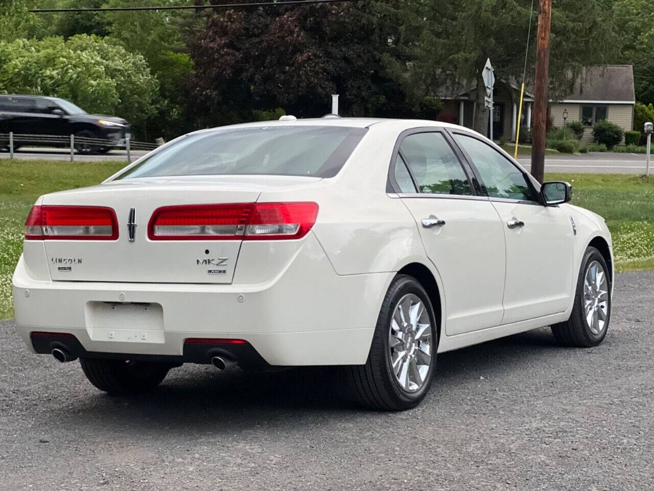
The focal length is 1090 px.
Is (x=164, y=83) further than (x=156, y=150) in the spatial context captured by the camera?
Yes

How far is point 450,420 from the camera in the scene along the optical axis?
18.2 ft

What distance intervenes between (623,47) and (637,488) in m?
75.4

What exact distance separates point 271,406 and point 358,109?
152ft

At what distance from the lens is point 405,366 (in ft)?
18.8

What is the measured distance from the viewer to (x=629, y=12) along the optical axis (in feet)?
251

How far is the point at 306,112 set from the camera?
52469 millimetres

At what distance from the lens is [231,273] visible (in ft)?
16.6

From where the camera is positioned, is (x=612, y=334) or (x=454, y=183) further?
(x=612, y=334)

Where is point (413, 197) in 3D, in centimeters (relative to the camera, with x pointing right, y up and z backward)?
(47, 26, -596)

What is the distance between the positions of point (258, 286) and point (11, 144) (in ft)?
94.4

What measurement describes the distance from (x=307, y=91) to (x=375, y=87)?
13.3ft

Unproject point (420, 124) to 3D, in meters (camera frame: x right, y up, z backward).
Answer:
(0.56, 0.72, -6.51)

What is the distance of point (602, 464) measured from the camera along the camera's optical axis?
15.3ft

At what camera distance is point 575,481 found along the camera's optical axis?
440 centimetres

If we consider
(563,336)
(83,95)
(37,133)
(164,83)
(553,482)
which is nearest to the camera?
(553,482)

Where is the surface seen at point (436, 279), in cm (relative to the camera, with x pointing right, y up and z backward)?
(60, -18, -598)

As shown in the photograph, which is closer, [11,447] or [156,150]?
[11,447]

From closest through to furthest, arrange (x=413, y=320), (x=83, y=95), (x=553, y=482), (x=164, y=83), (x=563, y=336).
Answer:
1. (x=553, y=482)
2. (x=413, y=320)
3. (x=563, y=336)
4. (x=83, y=95)
5. (x=164, y=83)

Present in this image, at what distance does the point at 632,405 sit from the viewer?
5.83 meters

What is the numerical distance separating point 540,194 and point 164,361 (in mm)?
3180

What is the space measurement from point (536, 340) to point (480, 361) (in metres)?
1.01

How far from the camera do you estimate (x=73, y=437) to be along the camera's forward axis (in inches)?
207
